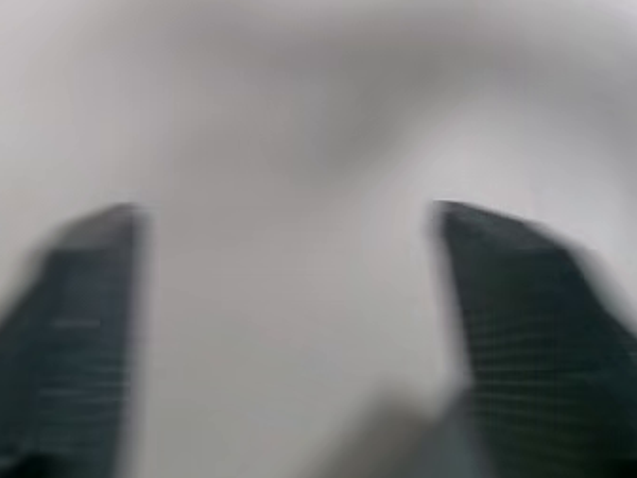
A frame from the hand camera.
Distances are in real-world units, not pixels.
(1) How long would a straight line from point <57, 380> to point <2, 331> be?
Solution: It's about 1 centimeter.
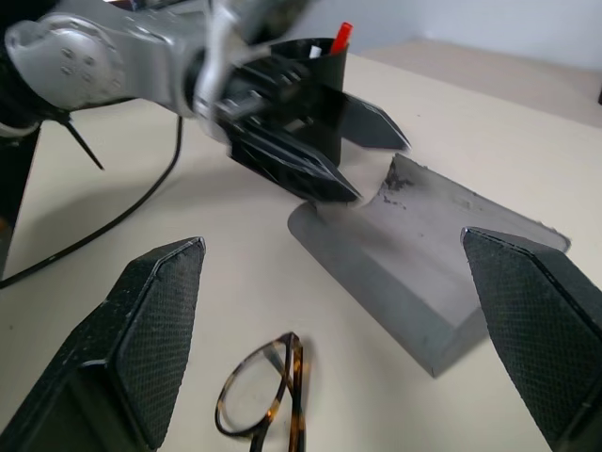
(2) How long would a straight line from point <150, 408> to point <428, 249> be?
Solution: It's about 24 centimeters.
